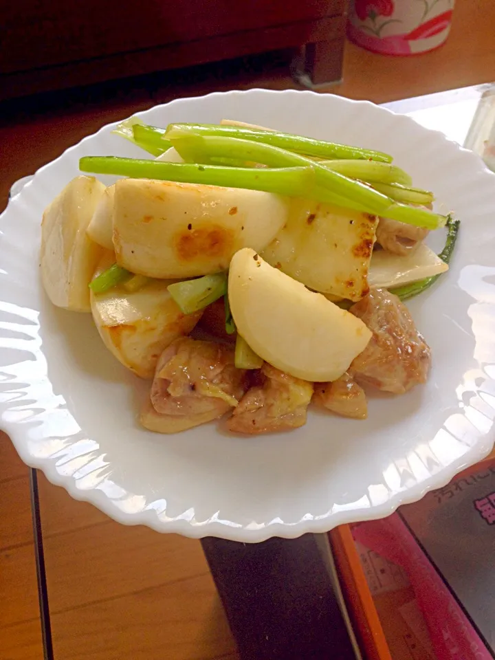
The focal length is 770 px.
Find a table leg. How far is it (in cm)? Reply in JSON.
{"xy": [320, 63], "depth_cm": 58.3}
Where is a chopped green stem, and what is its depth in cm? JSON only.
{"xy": [205, 174], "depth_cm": 29.3}
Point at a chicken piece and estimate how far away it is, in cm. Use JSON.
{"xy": [194, 385], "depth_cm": 29.1}
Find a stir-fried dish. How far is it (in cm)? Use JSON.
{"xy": [247, 273], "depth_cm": 28.1}
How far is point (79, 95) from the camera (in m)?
0.595
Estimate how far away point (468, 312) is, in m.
0.325
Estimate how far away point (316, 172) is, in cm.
29.7
